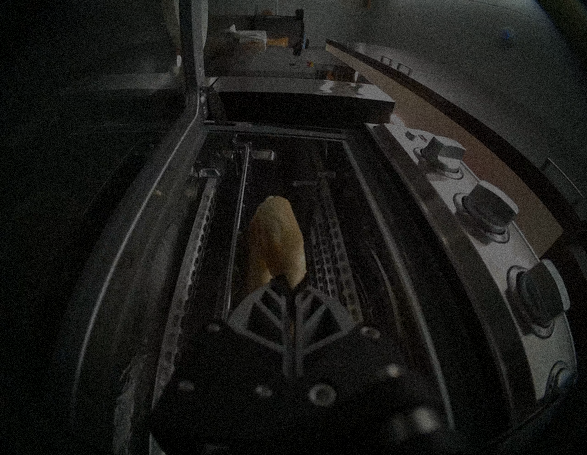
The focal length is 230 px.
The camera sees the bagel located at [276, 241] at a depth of 4.8 inches.
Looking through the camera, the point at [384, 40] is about 138.4 inches away.
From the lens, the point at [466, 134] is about 19.3 inches away.
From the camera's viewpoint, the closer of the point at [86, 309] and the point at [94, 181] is the point at [86, 309].
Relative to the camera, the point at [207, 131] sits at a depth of 8.6 inches.
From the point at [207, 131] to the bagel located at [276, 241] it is 6.3 inches.
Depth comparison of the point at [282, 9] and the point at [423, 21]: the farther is the point at [282, 9].
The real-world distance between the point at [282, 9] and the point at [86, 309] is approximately 210.1 inches.
